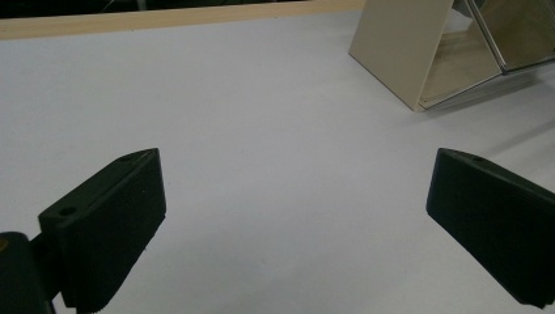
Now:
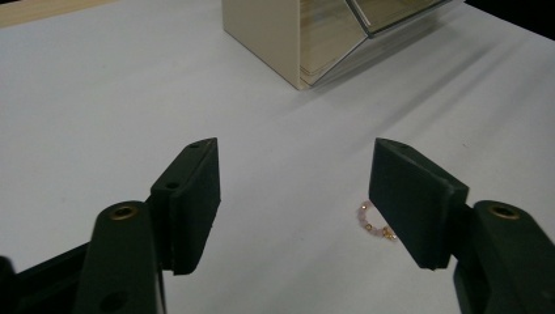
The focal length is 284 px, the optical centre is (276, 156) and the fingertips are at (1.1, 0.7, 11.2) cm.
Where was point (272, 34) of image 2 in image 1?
[402, 62]
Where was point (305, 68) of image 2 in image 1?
[421, 95]
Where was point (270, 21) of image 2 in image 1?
[403, 51]
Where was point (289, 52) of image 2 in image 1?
[415, 78]
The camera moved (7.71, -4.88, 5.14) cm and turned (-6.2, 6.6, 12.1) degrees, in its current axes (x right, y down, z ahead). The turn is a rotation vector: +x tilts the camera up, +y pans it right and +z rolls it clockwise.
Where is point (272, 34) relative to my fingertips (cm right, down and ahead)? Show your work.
In image 1: (402, 62)
Lens distortion: small
Without the rotation = (402, 62) rotated by (6.2, -6.6, -12.1) degrees = (344, 10)
Parallax in x = 344 − 272 = 72 px
Pixels from centre = 344 − 276 = 68 px
Depth = (focal length × move right − pixels from centre × move ahead) / parallax = (284 × 7.71 − 68 × 5.14) / 72 = (2189.64 − 349.52) / 72 = 1840.12 / 72 = 25.6 cm
Right of the camera = (x − centre x) × depth / focal length = (272 − 276) × 25.6 / 284 = -0.4 cm
Down from the camera = (y − centre y) × depth / focal length = (34 − 156) × 25.6 / 284 = -11.0 cm
From the fingertips = (right, down, depth) − fingertips = (-0.4, -11.0, 25.6) − (1.1, 0.7, 11.2) = (-1.5, -11.7, 14.4) cm
If I closed now, would that point be between the fingertips? no
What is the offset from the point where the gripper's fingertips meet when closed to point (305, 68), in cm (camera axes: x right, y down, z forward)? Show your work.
In image 1: (421, 95)
Lens distortion: small
Without the rotation = (421, 95) rotated by (6.2, -6.6, -12.1) degrees = (368, 40)
Parallax in x = 368 − 305 = 63 px
Pixels from centre = 368 − 276 = 92 px
Depth = (focal length × move right − pixels from centre × move ahead) / parallax = (284 × 7.71 − 92 × 5.14) / 63 = (2189.64 − 472.88) / 63 = 1716.76 / 63 = 27.3 cm
Right of the camera = (x − centre x) × depth / focal length = (305 − 276) × 27.3 / 284 = 2.8 cm
Down from the camera = (y − centre y) × depth / focal length = (68 − 156) × 27.3 / 284 = -8.5 cm
From the fingertips = (right, down, depth) − fingertips = (2.8, -8.5, 27.3) − (1.1, 0.7, 11.2) = (1.7, -9.2, 16.1) cm
If I closed now, would that point be between the fingertips? no
